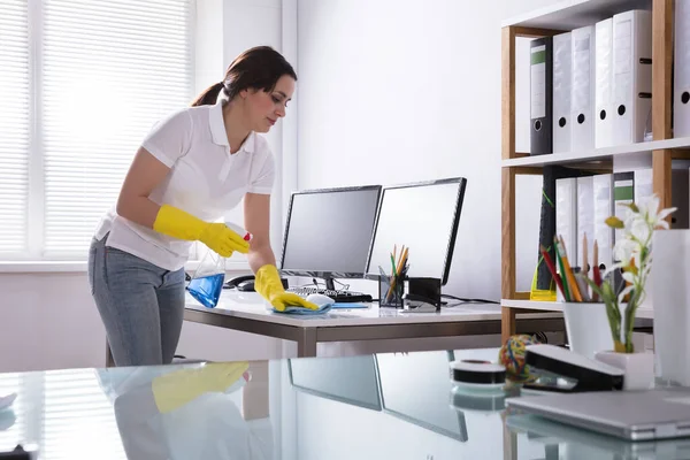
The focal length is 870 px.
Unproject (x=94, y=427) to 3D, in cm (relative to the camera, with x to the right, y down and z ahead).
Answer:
(-23, 18, 80)

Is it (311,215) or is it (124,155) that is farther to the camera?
(124,155)

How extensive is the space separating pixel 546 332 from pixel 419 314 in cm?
37

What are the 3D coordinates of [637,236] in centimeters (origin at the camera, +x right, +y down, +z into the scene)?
(33, 1, 99)

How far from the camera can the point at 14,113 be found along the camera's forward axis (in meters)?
4.03

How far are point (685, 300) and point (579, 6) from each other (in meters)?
1.05

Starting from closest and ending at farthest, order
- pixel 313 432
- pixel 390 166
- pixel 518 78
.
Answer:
pixel 313 432 < pixel 518 78 < pixel 390 166

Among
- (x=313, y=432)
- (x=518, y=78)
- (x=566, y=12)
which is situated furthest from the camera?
(x=518, y=78)

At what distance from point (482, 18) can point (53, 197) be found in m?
2.25

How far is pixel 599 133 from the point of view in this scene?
6.11ft

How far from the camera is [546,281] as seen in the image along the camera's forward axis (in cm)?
210

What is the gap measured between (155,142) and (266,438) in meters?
1.66

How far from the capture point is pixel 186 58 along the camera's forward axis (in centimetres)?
444

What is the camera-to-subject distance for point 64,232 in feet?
13.6

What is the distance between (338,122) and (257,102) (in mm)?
1465

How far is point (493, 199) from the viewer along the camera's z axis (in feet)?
9.37

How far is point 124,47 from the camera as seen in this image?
4281 mm

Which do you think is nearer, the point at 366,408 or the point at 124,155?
the point at 366,408

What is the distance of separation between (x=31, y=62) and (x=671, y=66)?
3204 millimetres

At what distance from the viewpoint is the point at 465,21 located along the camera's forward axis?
119 inches

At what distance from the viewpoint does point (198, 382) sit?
1061 mm

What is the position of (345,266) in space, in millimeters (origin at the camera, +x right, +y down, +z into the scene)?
(2, 121, 2918)

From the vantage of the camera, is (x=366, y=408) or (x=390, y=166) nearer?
(x=366, y=408)
